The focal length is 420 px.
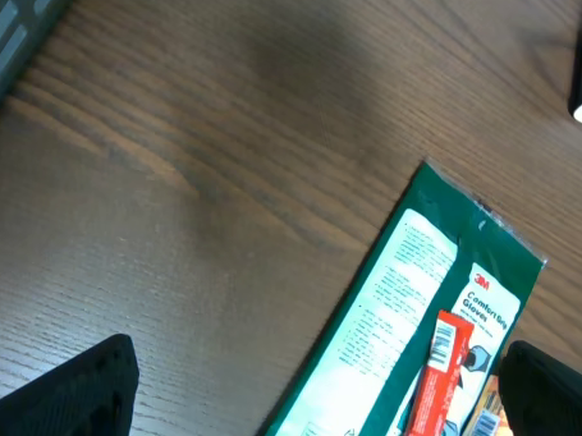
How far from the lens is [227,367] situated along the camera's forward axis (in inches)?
10.52

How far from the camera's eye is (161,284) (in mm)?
261

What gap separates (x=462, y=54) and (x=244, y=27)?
7.27 inches

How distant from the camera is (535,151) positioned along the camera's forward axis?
0.354 metres

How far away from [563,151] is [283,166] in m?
0.269

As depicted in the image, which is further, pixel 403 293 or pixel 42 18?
pixel 403 293

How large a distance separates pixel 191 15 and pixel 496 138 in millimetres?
260

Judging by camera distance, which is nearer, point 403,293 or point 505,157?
point 403,293

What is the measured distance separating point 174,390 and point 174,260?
79 millimetres

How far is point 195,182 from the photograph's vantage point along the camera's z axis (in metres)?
0.272

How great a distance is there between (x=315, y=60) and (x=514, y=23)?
0.205 metres

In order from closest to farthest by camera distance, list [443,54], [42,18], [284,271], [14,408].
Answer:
[14,408], [42,18], [284,271], [443,54]

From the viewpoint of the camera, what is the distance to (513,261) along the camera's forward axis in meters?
0.324

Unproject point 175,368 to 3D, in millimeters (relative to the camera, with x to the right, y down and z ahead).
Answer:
(-70, 92, 259)

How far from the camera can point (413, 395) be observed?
28.1 cm

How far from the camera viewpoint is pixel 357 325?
0.279 metres

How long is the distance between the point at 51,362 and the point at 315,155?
8.06 inches

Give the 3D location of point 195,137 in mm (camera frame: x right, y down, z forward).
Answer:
(-62, -52, 275)

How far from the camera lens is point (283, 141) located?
0.955ft

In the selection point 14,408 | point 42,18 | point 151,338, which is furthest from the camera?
point 151,338

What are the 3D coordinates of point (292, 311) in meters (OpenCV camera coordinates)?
(0.001, 0.063, 0.282)

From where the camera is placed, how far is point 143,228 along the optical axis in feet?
0.858

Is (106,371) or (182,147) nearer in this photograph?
(106,371)
